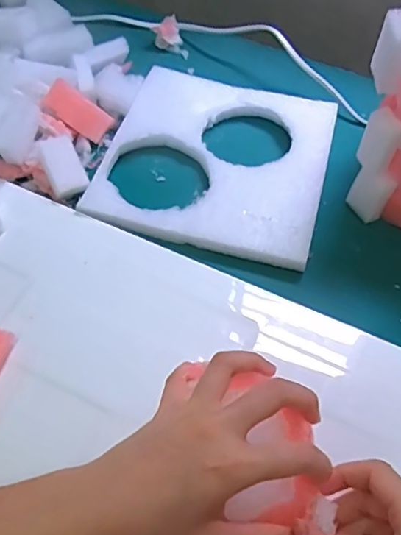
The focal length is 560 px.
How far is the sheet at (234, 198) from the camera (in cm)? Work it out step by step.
Opposite edges: (110, 145), (322, 191)
Real size: about 17.9 cm
Apparent size = sqrt((322 - 110)^2 + (191 - 145)^2) = 217 px
Distance = focal length * real size / apparent size = 560 * 17.9 / 217 = 46.2 cm
